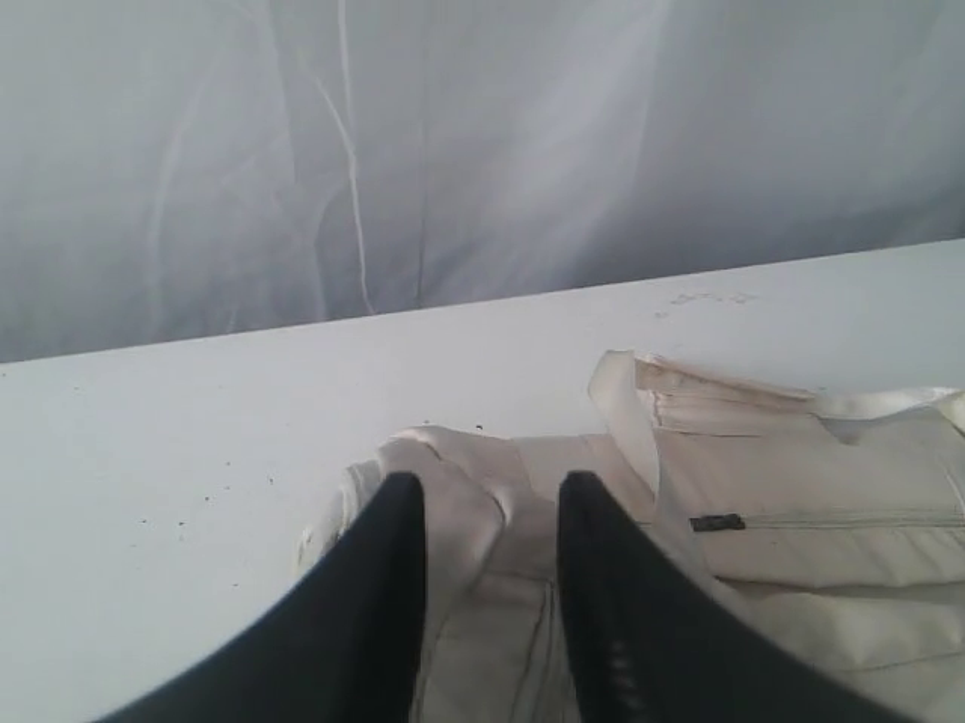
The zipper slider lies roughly thirty-two centimetres from the fingertips.
